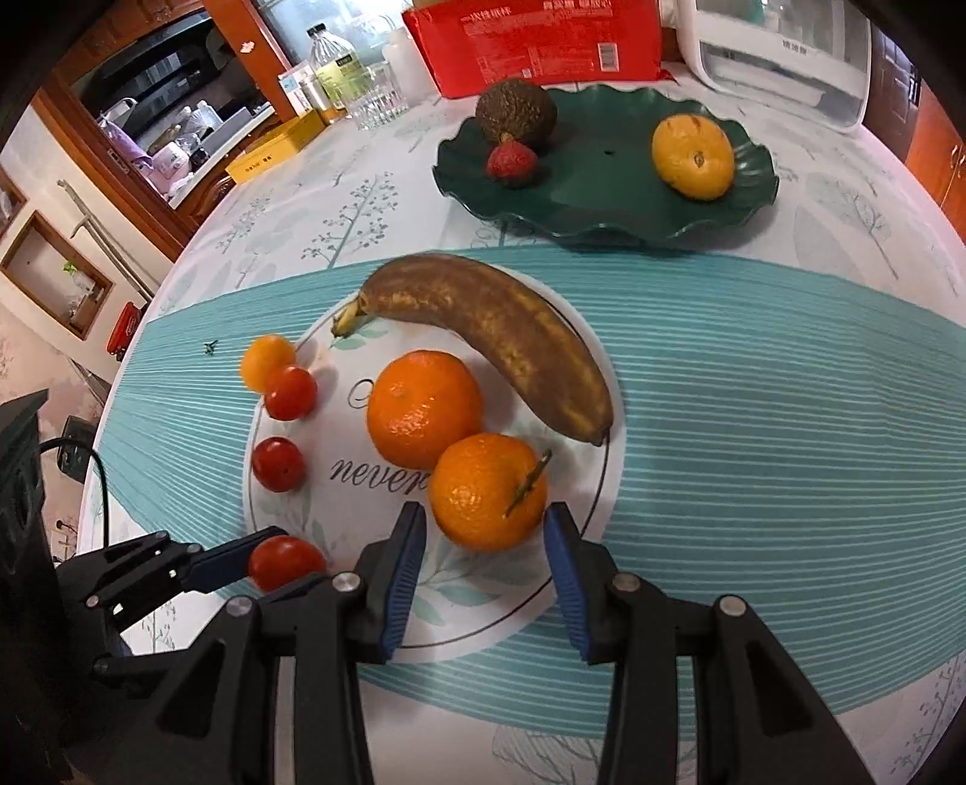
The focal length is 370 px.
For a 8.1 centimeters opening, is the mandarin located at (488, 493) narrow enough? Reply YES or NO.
YES.
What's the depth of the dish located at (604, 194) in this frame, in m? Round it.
0.19 meters.
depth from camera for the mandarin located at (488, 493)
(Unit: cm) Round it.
11 centimeters.
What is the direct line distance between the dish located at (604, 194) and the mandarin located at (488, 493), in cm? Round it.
19 centimeters.
